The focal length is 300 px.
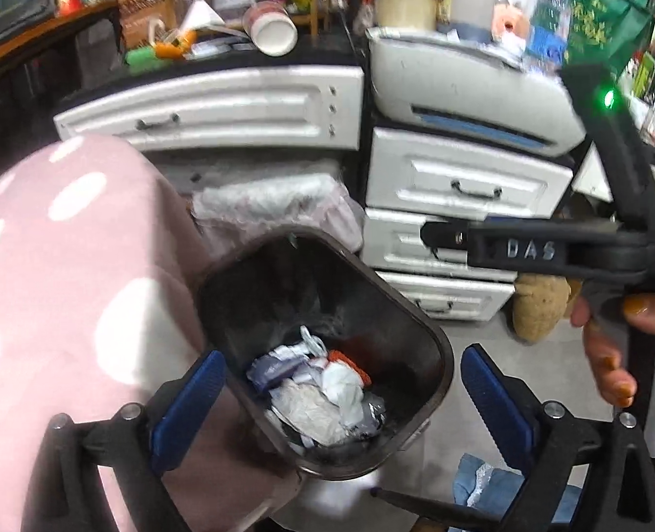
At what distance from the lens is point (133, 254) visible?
0.158 m

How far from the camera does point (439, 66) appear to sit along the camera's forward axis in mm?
336

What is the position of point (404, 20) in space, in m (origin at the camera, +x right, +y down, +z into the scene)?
(0.117, -0.396, 0.353)

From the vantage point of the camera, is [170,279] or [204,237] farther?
[204,237]

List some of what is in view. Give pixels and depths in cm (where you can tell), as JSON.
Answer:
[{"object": "printer", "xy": [465, 83], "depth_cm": 34.7}, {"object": "dark bin", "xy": [294, 288], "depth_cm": 46.8}, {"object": "pink dotted cloth", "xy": [49, 303]}, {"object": "blue cloth", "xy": [480, 479]}]

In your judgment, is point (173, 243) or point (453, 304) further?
point (453, 304)

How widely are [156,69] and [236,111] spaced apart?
0.203 m

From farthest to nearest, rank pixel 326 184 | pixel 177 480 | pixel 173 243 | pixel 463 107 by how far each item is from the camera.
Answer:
1. pixel 326 184
2. pixel 463 107
3. pixel 173 243
4. pixel 177 480

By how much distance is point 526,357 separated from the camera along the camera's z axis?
79.5cm

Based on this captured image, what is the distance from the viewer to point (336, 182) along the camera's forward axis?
569 millimetres

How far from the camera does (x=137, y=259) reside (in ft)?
0.510

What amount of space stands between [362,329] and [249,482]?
11.29 inches

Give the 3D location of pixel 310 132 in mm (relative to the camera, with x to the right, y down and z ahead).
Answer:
(-31, -230, 482)

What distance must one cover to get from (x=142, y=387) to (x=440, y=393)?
25.4cm

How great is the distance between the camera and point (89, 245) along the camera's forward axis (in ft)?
0.538

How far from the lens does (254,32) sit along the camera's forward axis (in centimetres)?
32.8

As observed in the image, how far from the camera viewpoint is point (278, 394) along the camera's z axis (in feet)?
1.589
